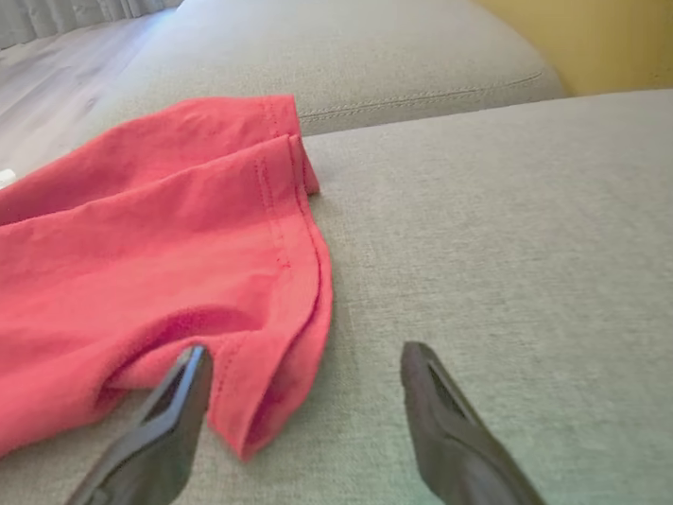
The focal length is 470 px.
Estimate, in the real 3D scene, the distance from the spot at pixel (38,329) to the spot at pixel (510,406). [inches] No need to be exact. 7 in
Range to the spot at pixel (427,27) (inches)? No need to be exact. 23 in
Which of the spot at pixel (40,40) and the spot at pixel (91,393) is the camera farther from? the spot at pixel (40,40)
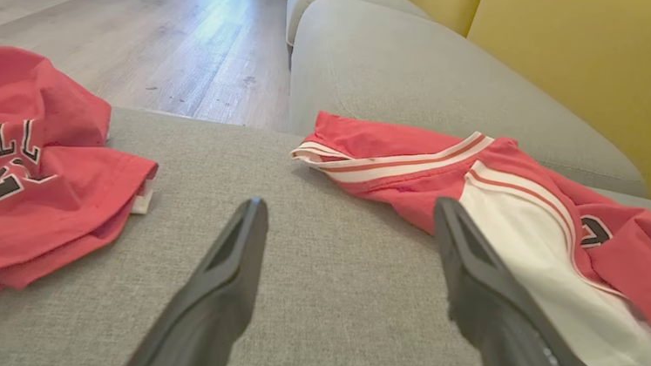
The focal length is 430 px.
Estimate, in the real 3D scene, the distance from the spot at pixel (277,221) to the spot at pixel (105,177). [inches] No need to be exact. 4 in
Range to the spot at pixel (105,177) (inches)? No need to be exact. 9 in
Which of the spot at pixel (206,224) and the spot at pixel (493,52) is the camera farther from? the spot at pixel (493,52)
